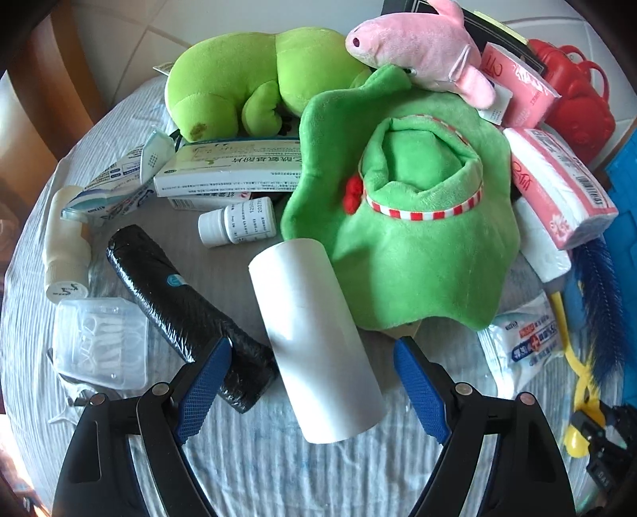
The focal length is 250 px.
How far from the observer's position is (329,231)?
160 mm

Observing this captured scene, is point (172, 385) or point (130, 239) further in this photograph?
point (130, 239)

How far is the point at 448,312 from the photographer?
0.361 ft

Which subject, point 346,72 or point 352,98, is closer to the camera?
point 352,98

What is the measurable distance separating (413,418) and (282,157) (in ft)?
0.658

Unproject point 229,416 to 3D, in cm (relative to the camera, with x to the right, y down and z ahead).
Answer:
(-5.3, 9.0, 12.7)

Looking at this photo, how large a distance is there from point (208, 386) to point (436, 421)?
0.279ft

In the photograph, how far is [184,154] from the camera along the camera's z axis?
159 millimetres

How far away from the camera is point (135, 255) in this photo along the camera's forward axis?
0.432 feet

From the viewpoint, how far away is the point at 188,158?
0.509ft

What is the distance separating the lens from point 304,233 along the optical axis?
15.6 centimetres

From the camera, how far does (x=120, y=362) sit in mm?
128

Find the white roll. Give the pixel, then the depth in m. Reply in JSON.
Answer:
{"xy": [315, 342], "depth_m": 0.106}

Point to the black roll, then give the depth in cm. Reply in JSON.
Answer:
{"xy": [187, 310], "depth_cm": 12.7}

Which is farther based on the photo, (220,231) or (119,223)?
(119,223)

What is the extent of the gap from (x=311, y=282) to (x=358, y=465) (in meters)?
0.122

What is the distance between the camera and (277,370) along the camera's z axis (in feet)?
0.433

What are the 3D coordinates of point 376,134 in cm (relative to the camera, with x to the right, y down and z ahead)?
(4.3, -9.4, 14.6)

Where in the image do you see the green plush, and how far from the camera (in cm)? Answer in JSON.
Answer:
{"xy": [398, 239], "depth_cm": 12.7}

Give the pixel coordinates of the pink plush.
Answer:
(418, 44)

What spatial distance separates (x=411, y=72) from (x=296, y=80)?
9.3cm
